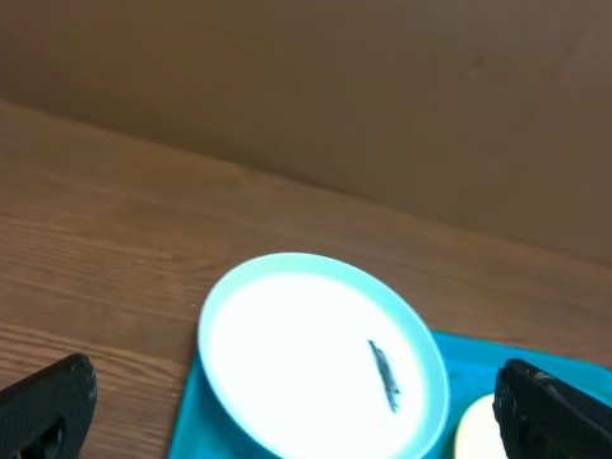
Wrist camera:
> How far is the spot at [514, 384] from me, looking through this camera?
Around 3.5 inches.
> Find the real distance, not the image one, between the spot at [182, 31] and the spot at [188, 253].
Around 12.1 inches.
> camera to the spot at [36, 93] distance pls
Around 23.2 inches.
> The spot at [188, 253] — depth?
Around 15.6 inches.
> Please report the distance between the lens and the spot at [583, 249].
Around 26.4 inches.
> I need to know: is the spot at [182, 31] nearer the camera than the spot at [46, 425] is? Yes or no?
No.
